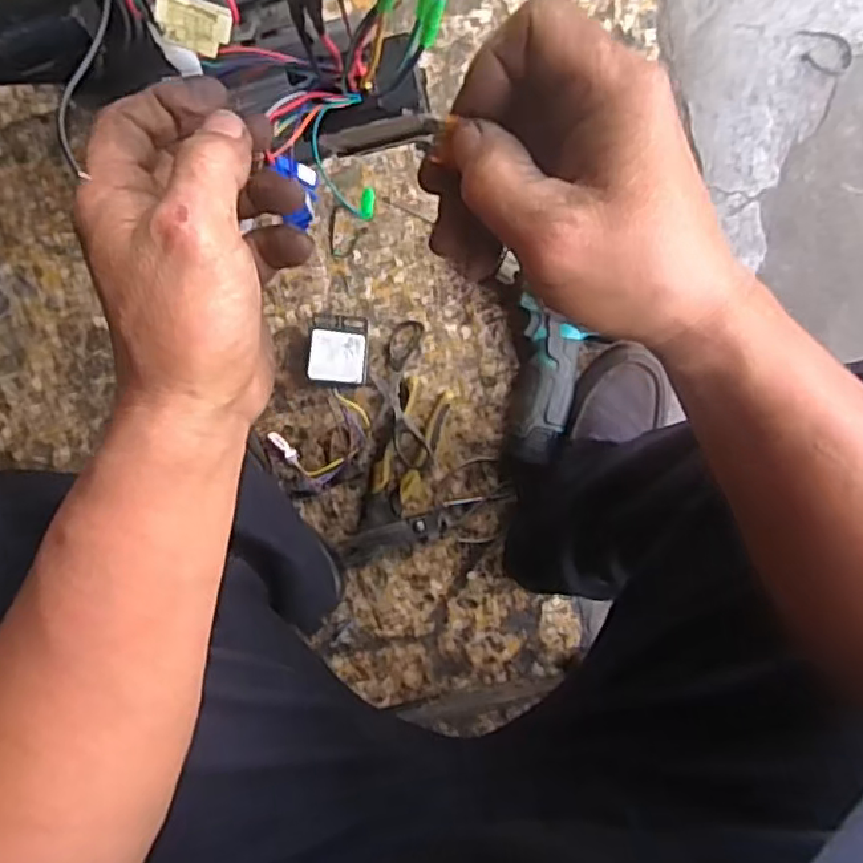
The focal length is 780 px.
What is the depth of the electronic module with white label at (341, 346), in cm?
75.4
